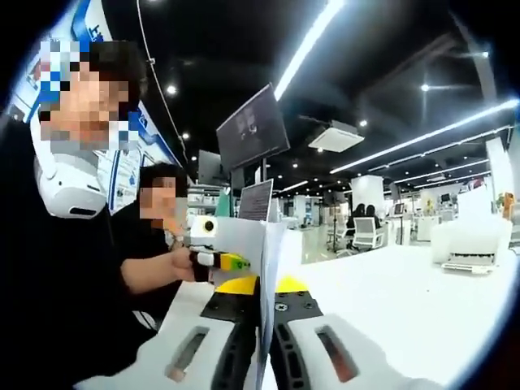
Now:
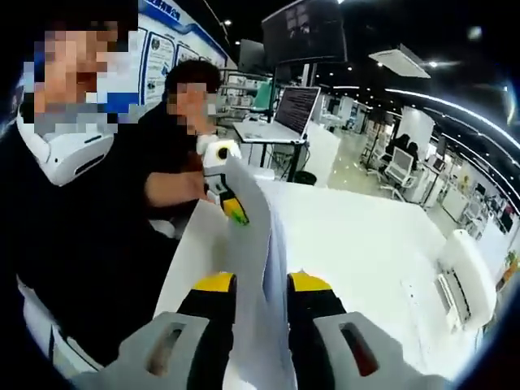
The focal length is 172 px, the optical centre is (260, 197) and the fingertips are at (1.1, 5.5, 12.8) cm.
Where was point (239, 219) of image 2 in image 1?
[239, 264]
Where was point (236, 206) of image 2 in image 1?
[234, 255]
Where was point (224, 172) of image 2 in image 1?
[211, 242]
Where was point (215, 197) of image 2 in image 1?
[208, 256]
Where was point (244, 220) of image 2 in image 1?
[245, 263]
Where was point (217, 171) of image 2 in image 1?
[204, 243]
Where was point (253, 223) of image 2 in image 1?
[252, 263]
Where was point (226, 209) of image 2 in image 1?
[223, 262]
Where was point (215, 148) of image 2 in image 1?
[201, 222]
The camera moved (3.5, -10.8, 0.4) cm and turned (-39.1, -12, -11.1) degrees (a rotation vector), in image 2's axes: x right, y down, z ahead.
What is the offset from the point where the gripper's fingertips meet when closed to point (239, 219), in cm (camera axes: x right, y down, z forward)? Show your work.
In image 1: (239, 264)
Lens distortion: small
Corrected for the turn = (239, 264) rotated by (39.1, 12, 11.1) degrees = (276, 140)
Shift in y = 140 - 219 = -79 px
Pixels from centre = 140 - 197 = -57 px
Depth = (focal length × move down - pixels from centre × move ahead) / shift = (172 × (-10.8) - (-57) × 0.4) / (-79) = (-1857.6 - (-22.8)) / (-79) = -1834.8 / (-79) = 23.2 cm
Right of the camera = (x - centre x) × depth / focal length = (239 - 260) × 23.2 / 172 = -2.8 cm
Down from the camera = (y - centre y) × depth / focal length = (219 - 197) × 23.2 / 172 = 3.0 cm
Offset = (right, down, depth) - fingertips = (-2.8, 3.0, 23.2) - (1.1, 5.5, 12.8) = (-3.9, -2.5, 10.4) cm
Between the fingers? no
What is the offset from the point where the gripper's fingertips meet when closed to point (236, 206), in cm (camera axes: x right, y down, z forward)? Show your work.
In image 1: (234, 255)
Lens distortion: small
Corrected for the turn = (234, 255) rotated by (39.1, 12, 11.1) degrees = (273, 131)
Shift in y = 131 - 206 = -75 px
Pixels from centre = 131 - 197 = -66 px
Depth = (focal length × move down - pixels from centre × move ahead) / shift = (172 × (-10.8) - (-66) × 0.4) / (-75) = (-1857.6 - (-26.4)) / (-75) = -1831.2 / (-75) = 24.4 cm
Right of the camera ≈ -3.5 cm
Down from the camera ≈ 1.4 cm
Offset = (right, down, depth) - fingertips = (-3.5, 1.4, 24.4) - (1.1, 5.5, 12.8) = (-4.6, -4.1, 11.6) cm
Between the fingers? no
